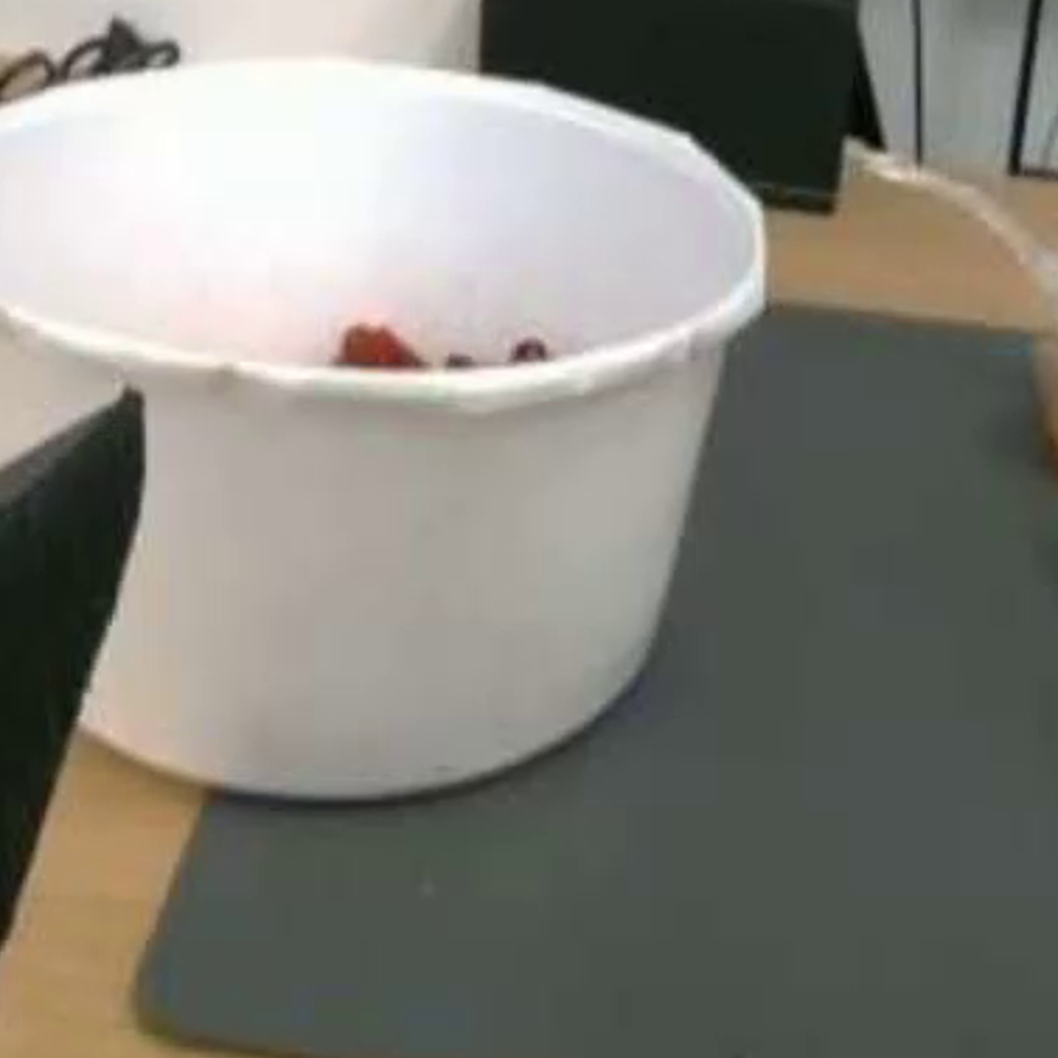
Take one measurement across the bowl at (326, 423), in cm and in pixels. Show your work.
True size ≈ 22.3 cm
Opposite edges: (326, 60), (326, 801)
Apparent size = 801 − 60 = 741 px
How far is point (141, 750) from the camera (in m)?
0.34
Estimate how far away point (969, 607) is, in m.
0.43
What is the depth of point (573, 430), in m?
0.31
